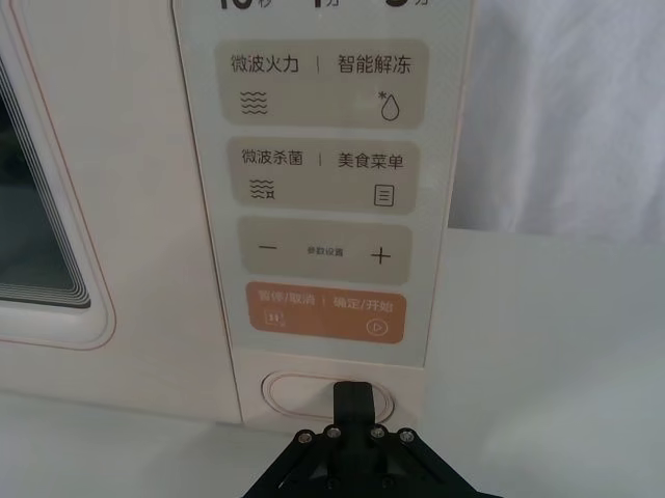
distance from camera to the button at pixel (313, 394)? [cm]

17.5 cm

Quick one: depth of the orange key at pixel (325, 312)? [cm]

15.1 cm

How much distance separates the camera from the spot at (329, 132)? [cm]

11.8 cm

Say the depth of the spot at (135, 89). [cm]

12.2 cm

